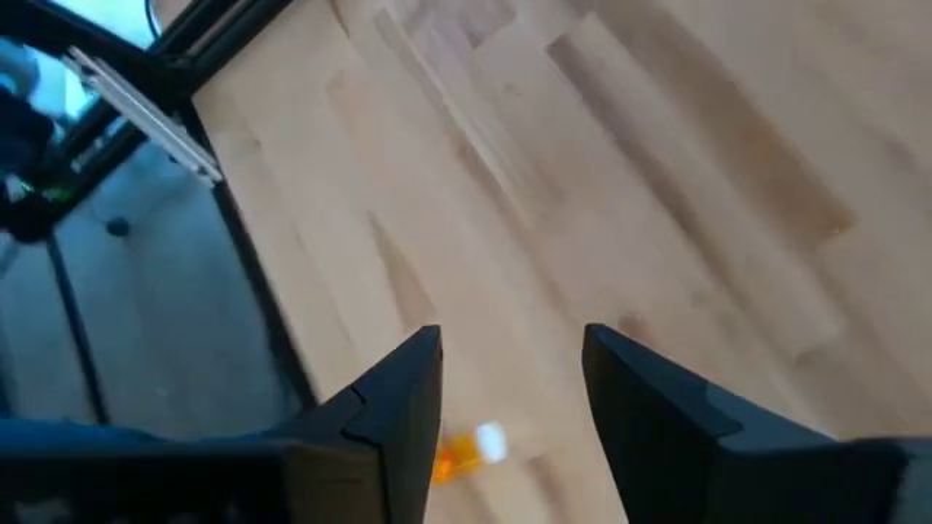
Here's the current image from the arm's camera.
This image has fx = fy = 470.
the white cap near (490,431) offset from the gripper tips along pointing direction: 19 centimetres
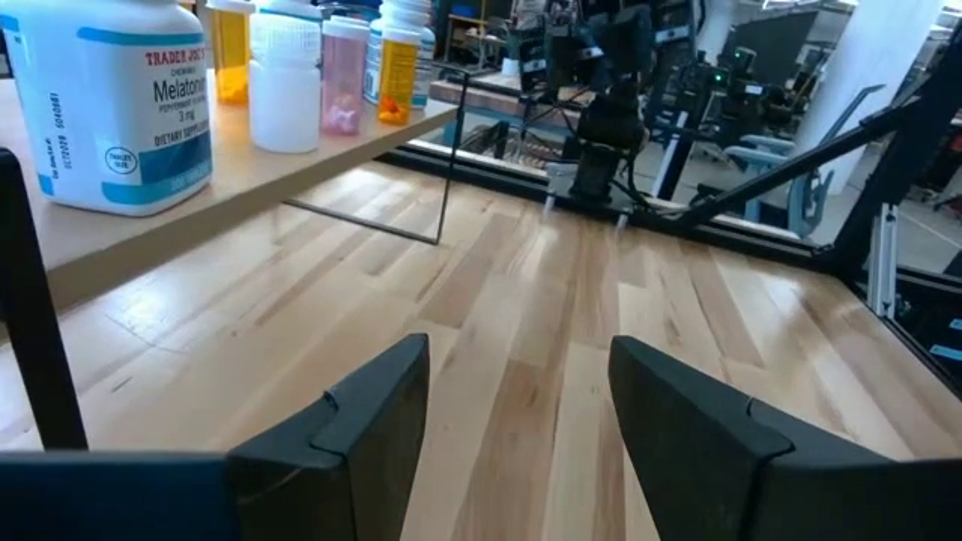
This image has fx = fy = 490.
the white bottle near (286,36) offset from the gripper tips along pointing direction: 15 centimetres
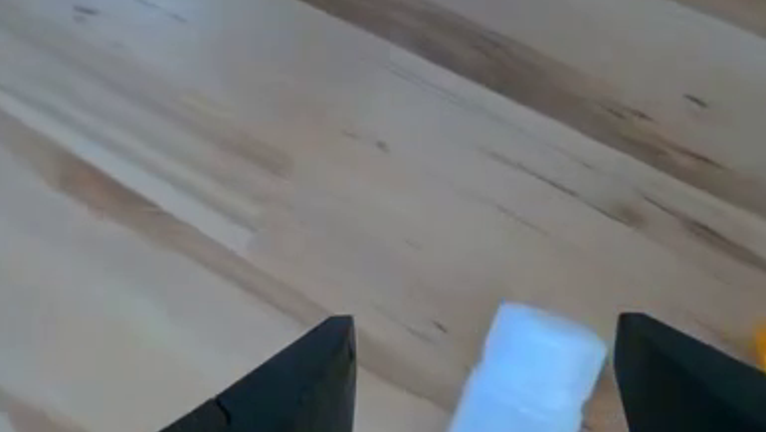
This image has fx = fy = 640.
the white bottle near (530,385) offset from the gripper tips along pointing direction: 6 centimetres
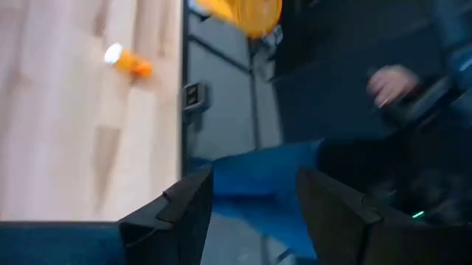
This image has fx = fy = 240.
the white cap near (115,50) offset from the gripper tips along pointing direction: 26 centimetres
